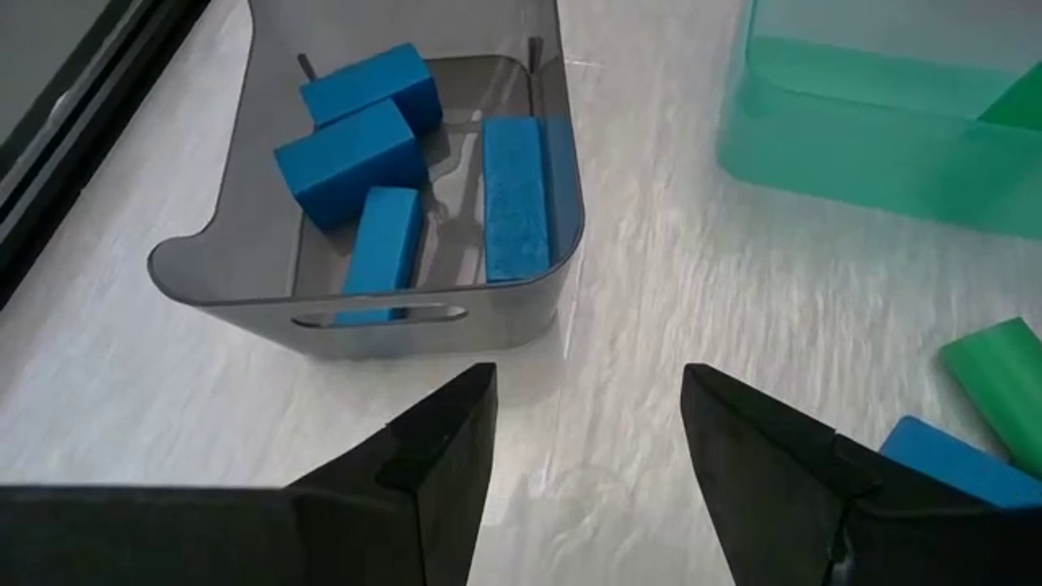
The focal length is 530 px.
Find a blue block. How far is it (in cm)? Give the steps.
Pixel: (363, 153)
Edge pixels: (293, 195), (413, 136)
Span in pixels = √((413 − 293)² + (195 − 136)²) = 134 px
Actual span ≈ 5.9 cm
Distance = focal length × actual span / span in pixels = 530 × 5.9 / 134 = 23.3 cm
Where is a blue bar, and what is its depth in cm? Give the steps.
Pixel: (512, 148)
Edge pixels: (485, 200), (545, 198)
Span in pixels = √((545 − 485)² + (200 − 198)²) = 60 px
Actual span ≈ 2.7 cm
Distance = focal length × actual span / span in pixels = 530 × 2.7 / 60 = 23.9 cm
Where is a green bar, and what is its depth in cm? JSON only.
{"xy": [993, 358], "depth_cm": 20.4}
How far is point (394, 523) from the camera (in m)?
0.056
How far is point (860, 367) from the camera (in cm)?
22.7
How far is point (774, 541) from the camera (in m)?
0.070
